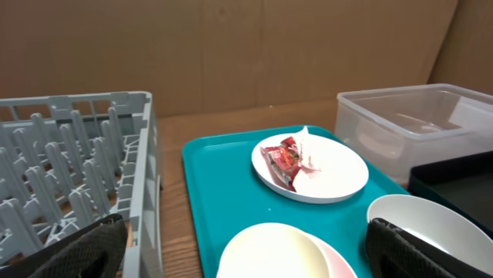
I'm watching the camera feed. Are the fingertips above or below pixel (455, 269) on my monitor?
above
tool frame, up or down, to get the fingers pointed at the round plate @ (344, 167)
down
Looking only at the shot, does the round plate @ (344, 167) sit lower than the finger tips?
no
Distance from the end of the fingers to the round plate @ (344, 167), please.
362 mm
